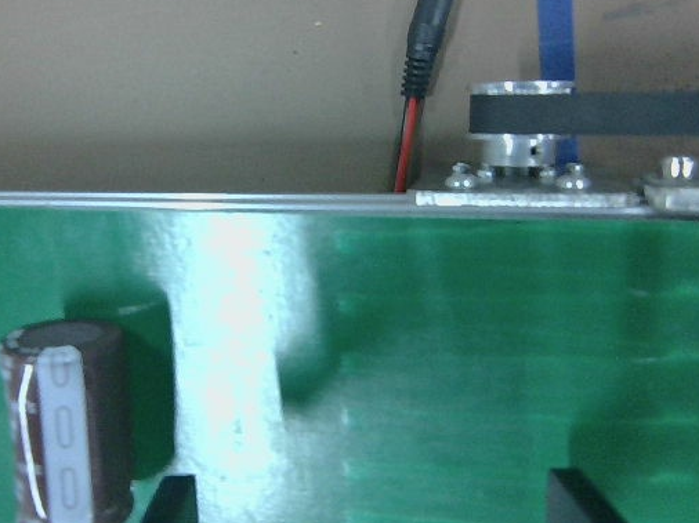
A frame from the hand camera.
Say whether the surface at (x=380, y=367) is located less than 0.12 m from the camera that shot this.
nope
I need to know which of the surface at (x=238, y=162) and the surface at (x=478, y=411) is farther from the camera. Reply in plain English.
Farther: the surface at (x=238, y=162)
Tell me how far into the scene the surface at (x=268, y=302) sits, measured from the camera. Reply in plain English.
Roughly 0.160 m.
